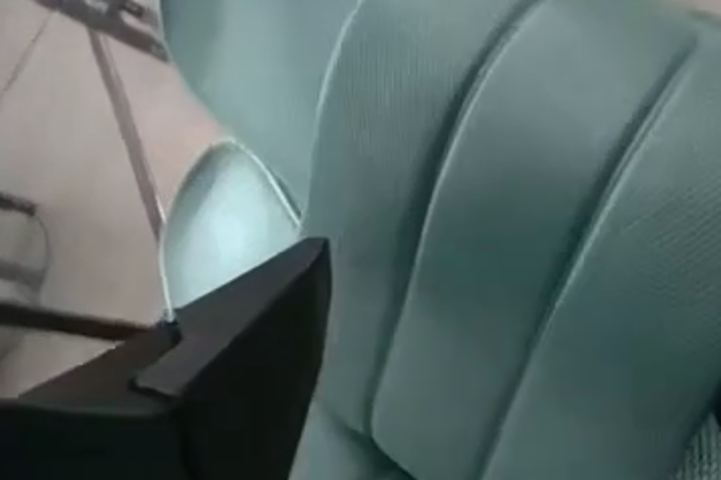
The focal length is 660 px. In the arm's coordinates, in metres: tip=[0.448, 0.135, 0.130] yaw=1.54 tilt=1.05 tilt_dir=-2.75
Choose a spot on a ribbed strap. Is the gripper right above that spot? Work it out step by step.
Ribbed strap: at (602, 188)
Spot straight below the gripper: (504, 265)
Offset right in the picture ≈ 0.024 m
Offset up in the picture ≈ 0.001 m
Picture right, in the arm's axes = (cos(yaw), sin(yaw)) = (cos(1.54), sin(1.54)) = (0.031, 1.000)
Picture up, in the arm's axes = (-sin(yaw), cos(yaw)) = (-1.000, 0.031)
Move = offset right × picture right + offset up × picture up = 0.024 × (0.031, 1.000) + 0.001 × (-1.000, 0.031) = (0.000, 0.024) m
New position = tip + move = (0.448, 0.135) + (0.000, 0.024) = (0.448, 0.159) m
Distance to move = √(0.000² + 0.024²) = 0.024 m
Lined up (within 0.02 m)? 0.024 ≥ 0.02, so no
